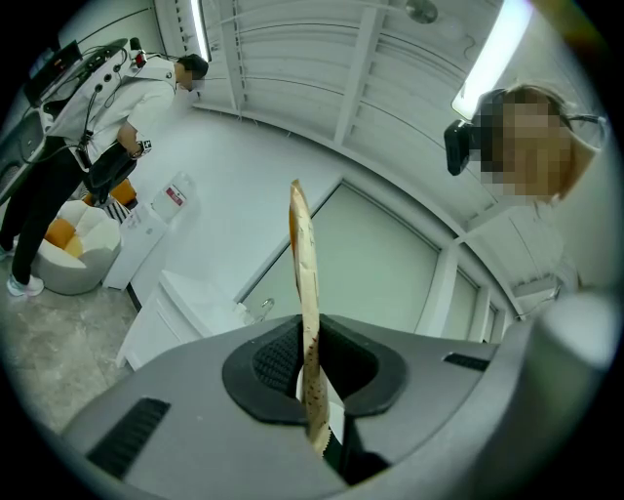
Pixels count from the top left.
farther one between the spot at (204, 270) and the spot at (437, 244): The spot at (437, 244)
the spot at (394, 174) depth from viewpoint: 1.42 meters
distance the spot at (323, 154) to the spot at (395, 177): 0.93 meters
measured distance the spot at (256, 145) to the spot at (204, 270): 1.69 meters
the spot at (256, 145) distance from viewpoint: 1.67 meters
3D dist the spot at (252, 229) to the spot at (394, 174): 1.60 meters
